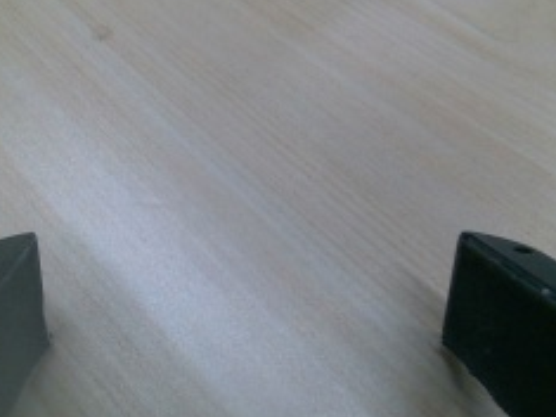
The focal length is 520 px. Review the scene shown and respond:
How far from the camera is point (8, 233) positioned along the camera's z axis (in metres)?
0.108

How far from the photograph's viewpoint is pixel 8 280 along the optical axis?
2.88 inches

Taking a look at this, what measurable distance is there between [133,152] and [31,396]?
0.197 ft

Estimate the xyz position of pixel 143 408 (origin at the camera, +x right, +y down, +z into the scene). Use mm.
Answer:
(-25, 38, 93)

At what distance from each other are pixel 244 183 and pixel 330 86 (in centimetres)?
3.8

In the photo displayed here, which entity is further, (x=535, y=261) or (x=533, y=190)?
(x=533, y=190)

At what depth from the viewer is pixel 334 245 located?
0.381 ft

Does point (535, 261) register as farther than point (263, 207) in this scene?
No

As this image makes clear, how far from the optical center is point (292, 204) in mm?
120

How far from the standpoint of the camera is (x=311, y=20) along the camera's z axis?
0.502 feet

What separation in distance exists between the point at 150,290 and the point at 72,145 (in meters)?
0.044

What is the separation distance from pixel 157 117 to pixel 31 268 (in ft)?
0.192

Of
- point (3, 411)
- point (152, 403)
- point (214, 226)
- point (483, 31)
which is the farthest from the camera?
point (483, 31)

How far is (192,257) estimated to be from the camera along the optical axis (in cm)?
11.0

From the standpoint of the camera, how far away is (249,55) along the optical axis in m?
0.143

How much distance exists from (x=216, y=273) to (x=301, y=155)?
3.8cm

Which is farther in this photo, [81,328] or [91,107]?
[91,107]

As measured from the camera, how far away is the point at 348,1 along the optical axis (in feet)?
0.521

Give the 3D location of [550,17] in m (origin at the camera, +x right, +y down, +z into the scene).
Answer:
(0.077, -0.054, 0.163)

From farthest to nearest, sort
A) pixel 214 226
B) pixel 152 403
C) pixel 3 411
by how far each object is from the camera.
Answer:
pixel 214 226
pixel 152 403
pixel 3 411

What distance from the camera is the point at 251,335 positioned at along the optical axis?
10.3 centimetres

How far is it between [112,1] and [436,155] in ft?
0.333

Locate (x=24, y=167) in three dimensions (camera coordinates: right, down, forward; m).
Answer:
(-0.061, -0.010, 0.117)
